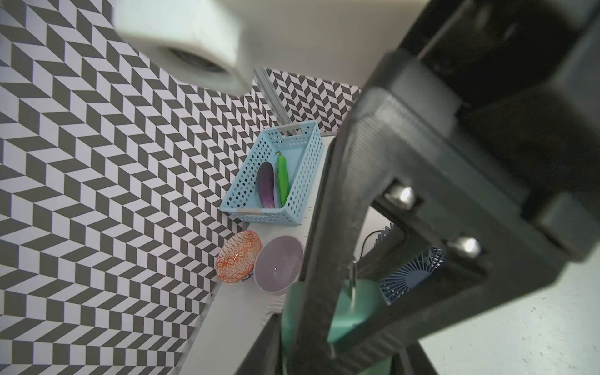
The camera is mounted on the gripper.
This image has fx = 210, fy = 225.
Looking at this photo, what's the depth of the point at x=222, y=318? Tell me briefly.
459 mm, roughly.
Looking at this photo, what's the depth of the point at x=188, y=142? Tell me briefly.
477 mm, roughly.
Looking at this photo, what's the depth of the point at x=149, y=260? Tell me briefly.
417 mm, roughly.
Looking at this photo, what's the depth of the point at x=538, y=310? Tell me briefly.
297 mm, roughly.
